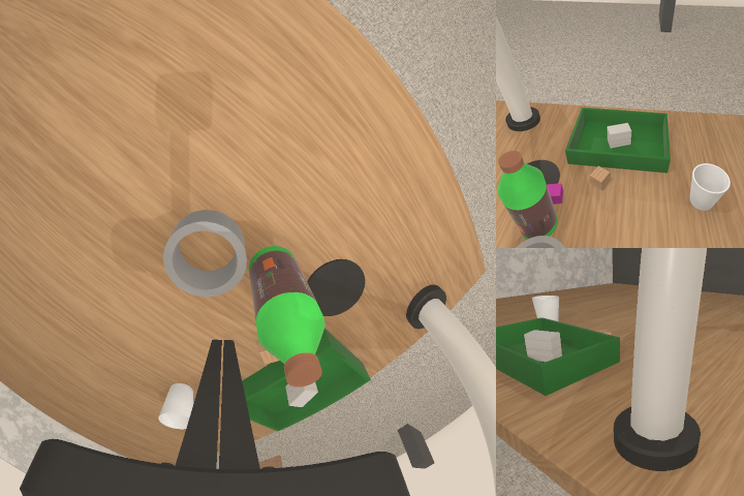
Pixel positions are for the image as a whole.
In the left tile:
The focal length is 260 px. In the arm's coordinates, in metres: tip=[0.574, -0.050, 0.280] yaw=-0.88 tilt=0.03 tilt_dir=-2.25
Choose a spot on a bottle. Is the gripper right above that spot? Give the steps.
Bottle: pixel (286, 314)
Going straight down, the gripper lands at: (225, 231)
Offset right in the image ≈ 0.055 m
Offset up in the image ≈ -0.025 m
Image right, in the arm's axes = (cos(yaw), sin(yaw)) = (cos(-0.88), sin(-0.88)) = (0.637, -0.771)
Image up, in the arm's axes = (-sin(yaw), cos(yaw)) = (0.771, 0.637)
Move = offset right × image right + offset up × image up = 0.055 × (0.637, -0.771) + (-0.025) × (0.771, 0.637) = (0.016, -0.058) m
Target = tip + move = (0.574, -0.050) + (0.016, -0.058) = (0.590, -0.108) m
Length of the move = √(0.016² + (-0.058)²) = 0.060 m
Lined up (within 0.02 m)? 0.060 ≥ 0.02, so no
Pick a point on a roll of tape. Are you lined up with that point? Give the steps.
Roll of tape: pixel (200, 277)
Going straight down, the gripper lands at: (225, 231)
Offset right in the image ≈ -0.031 m
Offset up in the image ≈ -0.058 m
Image right, in the arm's axes = (cos(yaw), sin(yaw)) = (cos(-0.88), sin(-0.88)) = (0.637, -0.771)
Image up, in the arm's axes = (-sin(yaw), cos(yaw)) = (0.771, 0.637)
Move = offset right × image right + offset up × image up = -0.031 × (0.637, -0.771) + (-0.058) × (0.771, 0.637) = (-0.064, -0.013) m
Target = tip + move = (0.574, -0.050) + (-0.064, -0.013) = (0.510, -0.063) m
Length of the move = √((-0.064)² + (-0.013)²) = 0.065 m
Lined up (within 0.02 m)? 0.065 ≥ 0.02, so no
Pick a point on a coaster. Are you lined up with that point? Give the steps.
Coaster: pixel (337, 286)
Going straight down, the gripper lands at: (225, 231)
Offset right in the image ≈ 0.169 m
Offset up in the image ≈ -0.079 m
Image right, in the arm's axes = (cos(yaw), sin(yaw)) = (cos(-0.88), sin(-0.88)) = (0.637, -0.771)
Image up, in the arm's axes = (-sin(yaw), cos(yaw)) = (0.771, 0.637)
Move = offset right × image right + offset up × image up = 0.169 × (0.637, -0.771) + (-0.079) × (0.771, 0.637) = (0.047, -0.181) m
Target = tip + move = (0.574, -0.050) + (0.047, -0.181) = (0.621, -0.231) m
Length of the move = √(0.047² + (-0.181)²) = 0.187 m
Lined up (within 0.02 m)? 0.187 ≥ 0.02, so no
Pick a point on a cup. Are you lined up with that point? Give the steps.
Cup: pixel (179, 405)
Going straight down, the gripper lands at: (225, 231)
Offset right in the image ≈ -0.074 m
Offset up in the image ≈ -0.310 m
Image right, in the arm's axes = (cos(yaw), sin(yaw)) = (cos(-0.88), sin(-0.88)) = (0.637, -0.771)
Image up, in the arm's axes = (-sin(yaw), cos(yaw)) = (0.771, 0.637)
Move = offset right × image right + offset up × image up = -0.074 × (0.637, -0.771) + (-0.310) × (0.771, 0.637) = (-0.286, -0.140) m
Target = tip + move = (0.574, -0.050) + (-0.286, -0.140) = (0.288, -0.190) m
Length of the move = √((-0.286)² + (-0.140)²) = 0.318 m
Lined up (within 0.02 m)? 0.318 ≥ 0.02, so no
